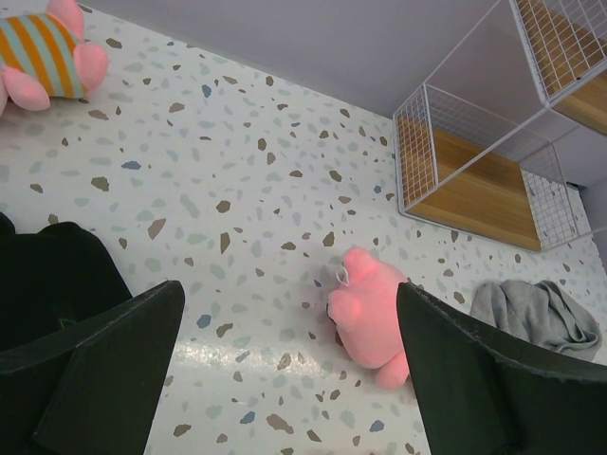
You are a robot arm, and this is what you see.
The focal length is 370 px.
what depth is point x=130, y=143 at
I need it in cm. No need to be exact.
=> Around 42 centimetres.
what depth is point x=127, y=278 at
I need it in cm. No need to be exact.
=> Around 36 centimetres.
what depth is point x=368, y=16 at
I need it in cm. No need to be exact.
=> Around 49 centimetres.
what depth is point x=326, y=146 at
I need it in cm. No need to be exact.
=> Around 55 centimetres.
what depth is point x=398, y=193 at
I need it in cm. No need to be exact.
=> Around 56 centimetres.
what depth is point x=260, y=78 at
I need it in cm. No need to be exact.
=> Around 54 centimetres.
